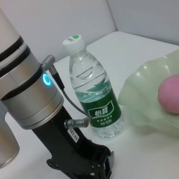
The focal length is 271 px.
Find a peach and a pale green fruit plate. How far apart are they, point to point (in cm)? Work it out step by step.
Peach: pixel (178, 95), depth ≈ 41.9 cm
Pale green fruit plate: pixel (141, 104), depth ≈ 46.9 cm
Gap across the image ≈ 5.1 cm
Depth gap = 46.9 − 41.9 = 5.0 cm
Straight-line distance = √(gap across the image² + depth gap²) = √(5.1² + 5.0²) = 7.1 cm
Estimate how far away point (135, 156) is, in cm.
40.4
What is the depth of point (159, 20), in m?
0.678
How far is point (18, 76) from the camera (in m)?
0.251
